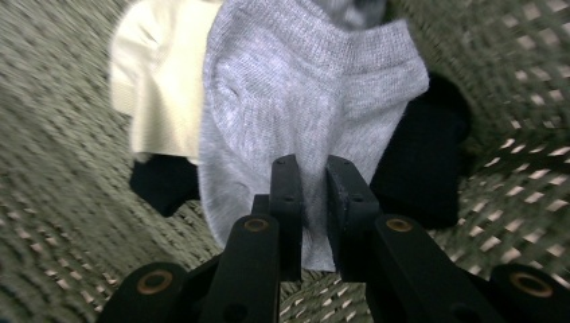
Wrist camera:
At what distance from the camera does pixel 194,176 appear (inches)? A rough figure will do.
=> 6 inches.
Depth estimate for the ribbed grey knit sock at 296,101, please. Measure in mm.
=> It's about 98 millimeters away.
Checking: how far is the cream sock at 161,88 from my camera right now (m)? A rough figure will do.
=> It's about 0.15 meters away.
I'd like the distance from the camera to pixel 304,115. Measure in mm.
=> Pixel 304,115 sits about 97 millimeters away.
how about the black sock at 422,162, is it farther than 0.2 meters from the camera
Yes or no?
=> No
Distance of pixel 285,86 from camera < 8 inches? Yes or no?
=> Yes
